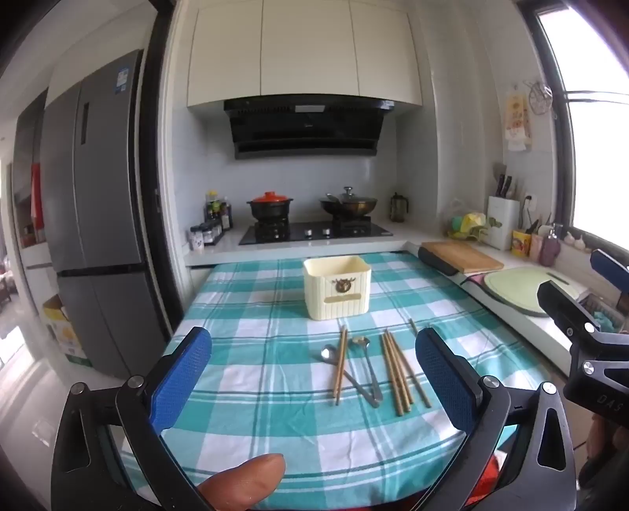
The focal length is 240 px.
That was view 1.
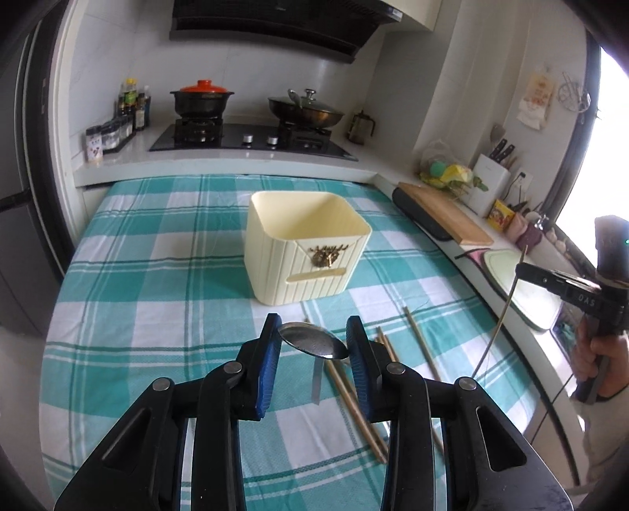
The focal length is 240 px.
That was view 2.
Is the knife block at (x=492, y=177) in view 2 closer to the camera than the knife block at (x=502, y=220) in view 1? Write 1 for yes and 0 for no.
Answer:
1
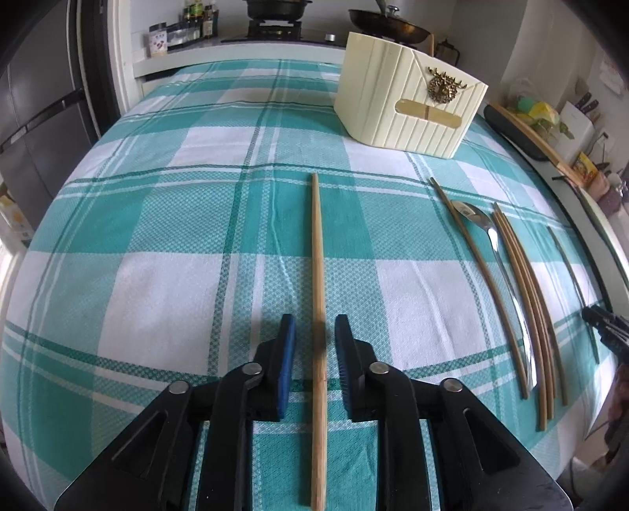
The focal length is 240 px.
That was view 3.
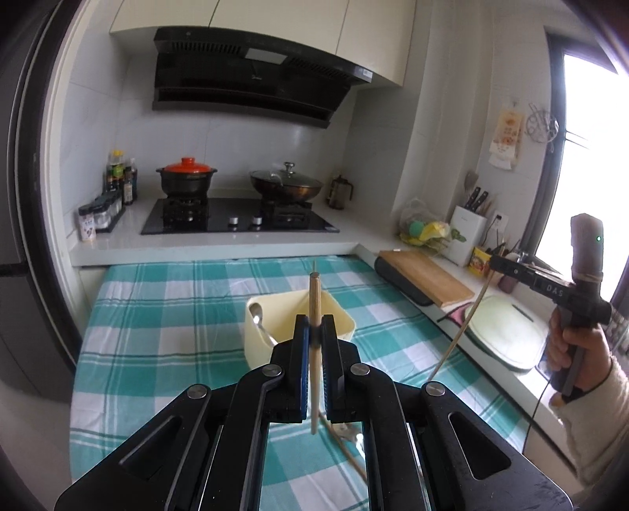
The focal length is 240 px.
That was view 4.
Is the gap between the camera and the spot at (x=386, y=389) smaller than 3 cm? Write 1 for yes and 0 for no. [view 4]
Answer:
0
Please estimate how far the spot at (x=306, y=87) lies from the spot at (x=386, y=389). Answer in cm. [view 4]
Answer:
118.8 cm.
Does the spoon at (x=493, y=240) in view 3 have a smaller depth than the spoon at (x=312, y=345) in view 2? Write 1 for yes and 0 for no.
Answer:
0
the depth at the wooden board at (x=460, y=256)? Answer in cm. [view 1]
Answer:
79.1 cm.
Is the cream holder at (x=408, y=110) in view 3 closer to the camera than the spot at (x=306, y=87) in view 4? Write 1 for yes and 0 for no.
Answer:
1
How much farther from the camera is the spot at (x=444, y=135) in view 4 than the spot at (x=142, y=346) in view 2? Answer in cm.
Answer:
67.5 cm.
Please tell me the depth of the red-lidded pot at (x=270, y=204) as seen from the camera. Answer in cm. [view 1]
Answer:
118.9 cm.
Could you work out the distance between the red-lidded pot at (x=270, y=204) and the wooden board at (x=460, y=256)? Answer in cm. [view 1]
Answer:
90.5 cm.
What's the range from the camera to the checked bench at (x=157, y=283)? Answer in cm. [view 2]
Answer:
32.7 cm.
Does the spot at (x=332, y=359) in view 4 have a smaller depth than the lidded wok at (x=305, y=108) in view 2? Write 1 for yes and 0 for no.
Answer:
1
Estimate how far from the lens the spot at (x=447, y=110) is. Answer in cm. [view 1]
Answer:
97.4 cm.
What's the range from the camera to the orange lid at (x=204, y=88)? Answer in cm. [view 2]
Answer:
63.7 cm.
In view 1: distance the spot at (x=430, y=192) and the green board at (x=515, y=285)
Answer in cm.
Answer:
78.6 cm.
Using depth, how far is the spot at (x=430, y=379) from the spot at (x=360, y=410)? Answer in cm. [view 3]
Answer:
7.9 cm.
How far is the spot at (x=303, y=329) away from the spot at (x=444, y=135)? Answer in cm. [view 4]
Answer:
120.8 cm.
